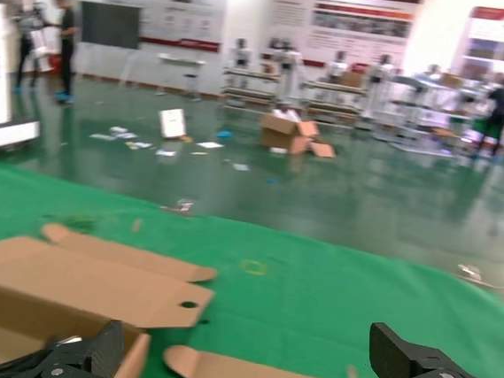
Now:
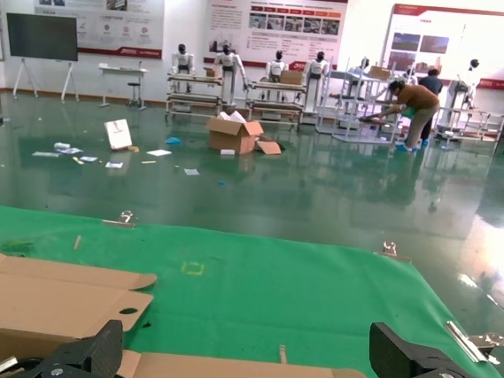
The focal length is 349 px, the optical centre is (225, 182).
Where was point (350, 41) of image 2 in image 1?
[419, 44]
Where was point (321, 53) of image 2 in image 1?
[385, 56]
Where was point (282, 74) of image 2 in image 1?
[341, 76]
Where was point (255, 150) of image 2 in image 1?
[306, 152]
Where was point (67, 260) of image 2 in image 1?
[127, 243]
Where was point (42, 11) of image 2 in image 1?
[111, 0]
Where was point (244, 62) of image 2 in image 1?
[302, 60]
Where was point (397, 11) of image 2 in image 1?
[475, 15]
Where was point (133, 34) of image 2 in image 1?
[194, 27]
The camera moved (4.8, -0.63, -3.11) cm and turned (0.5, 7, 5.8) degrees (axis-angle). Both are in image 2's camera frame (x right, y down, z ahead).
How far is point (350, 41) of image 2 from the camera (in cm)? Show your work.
In image 1: (419, 44)
Lens distortion: small
Without the rotation = (419, 44) rotated by (-0.5, -7, -5.8) degrees = (352, 39)
Disparity in x = 352 - 350 = 2 px, too small to triangulate
Estimated depth ≈ 492.6 cm
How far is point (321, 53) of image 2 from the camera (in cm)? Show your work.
In image 1: (385, 56)
Lens distortion: small
Without the rotation = (385, 56) rotated by (-0.5, -7, -5.8) degrees = (323, 52)
Disparity in x = 323 - 321 = 2 px, too small to triangulate
Estimated depth ≈ 502.2 cm
